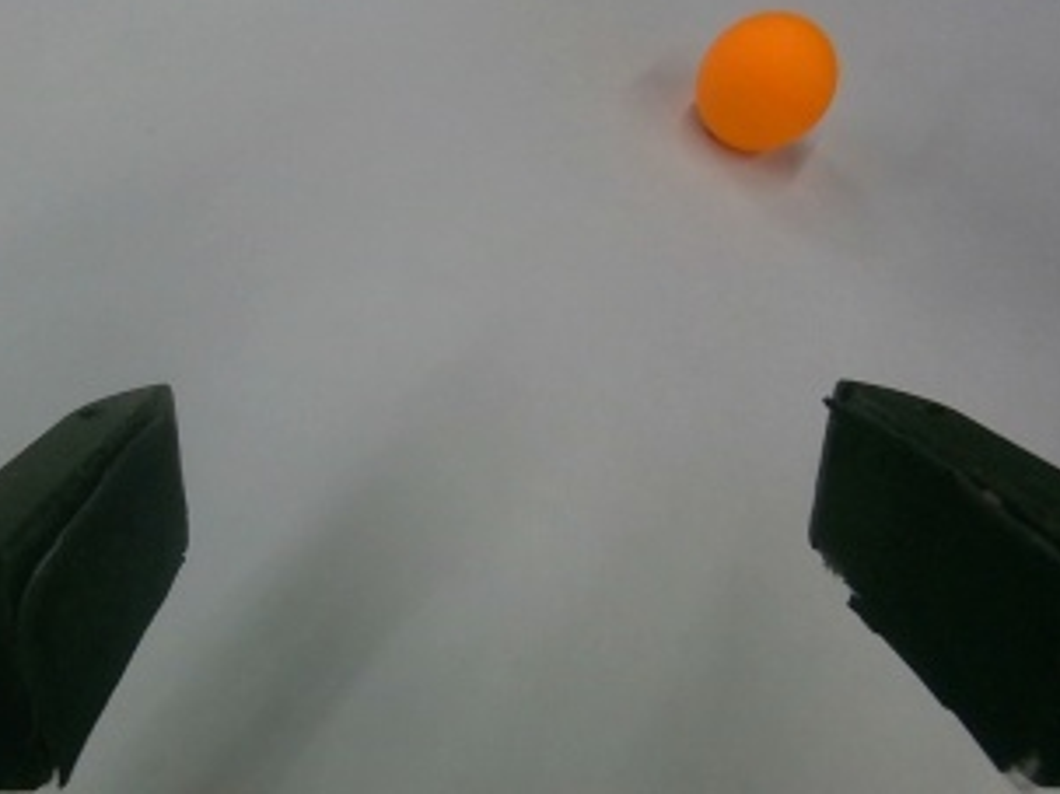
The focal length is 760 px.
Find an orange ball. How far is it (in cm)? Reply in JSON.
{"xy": [771, 68], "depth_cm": 21.5}
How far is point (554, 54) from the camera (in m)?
0.252
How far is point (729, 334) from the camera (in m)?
0.203
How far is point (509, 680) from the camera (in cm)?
14.7
